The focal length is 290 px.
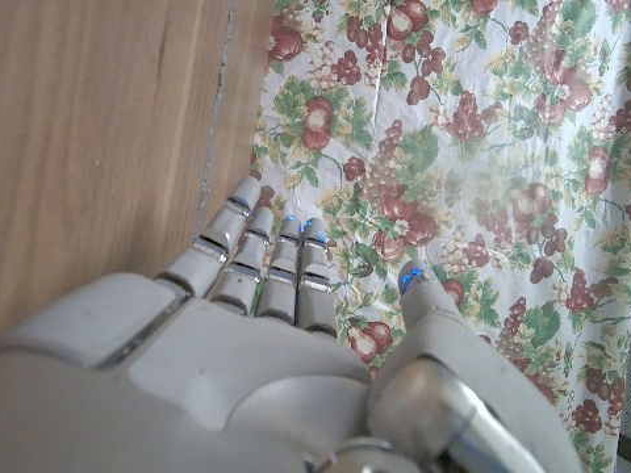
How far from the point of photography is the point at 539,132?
0.607 m

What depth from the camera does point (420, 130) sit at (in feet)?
1.924

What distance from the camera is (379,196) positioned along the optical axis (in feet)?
1.900

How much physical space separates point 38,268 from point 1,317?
0.018 metres

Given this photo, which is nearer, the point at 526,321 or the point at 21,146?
the point at 21,146

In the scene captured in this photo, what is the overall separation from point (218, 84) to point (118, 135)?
0.578 feet

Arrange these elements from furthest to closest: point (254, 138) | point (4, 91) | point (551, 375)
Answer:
1. point (551, 375)
2. point (254, 138)
3. point (4, 91)

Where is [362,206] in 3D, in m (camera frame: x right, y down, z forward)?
(0.091, -0.052, 0.576)

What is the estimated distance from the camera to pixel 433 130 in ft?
1.930

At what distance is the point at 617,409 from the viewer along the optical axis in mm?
599

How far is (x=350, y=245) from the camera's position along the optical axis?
1.875 ft

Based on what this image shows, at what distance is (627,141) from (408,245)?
0.506 meters

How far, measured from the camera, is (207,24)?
0.236 m

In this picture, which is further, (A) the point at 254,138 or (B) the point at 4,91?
(A) the point at 254,138

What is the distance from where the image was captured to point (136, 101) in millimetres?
154

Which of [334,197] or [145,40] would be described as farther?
[334,197]

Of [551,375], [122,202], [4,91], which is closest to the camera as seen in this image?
[4,91]

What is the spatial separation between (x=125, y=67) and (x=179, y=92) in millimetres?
65

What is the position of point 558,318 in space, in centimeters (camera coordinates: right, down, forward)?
(50.6, 15.9, 60.7)

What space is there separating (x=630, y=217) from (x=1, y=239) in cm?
90.2

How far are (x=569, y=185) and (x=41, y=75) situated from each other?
2.642 ft

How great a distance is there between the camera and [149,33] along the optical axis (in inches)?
6.19

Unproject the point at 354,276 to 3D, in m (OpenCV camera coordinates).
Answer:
(0.076, 0.073, 0.570)
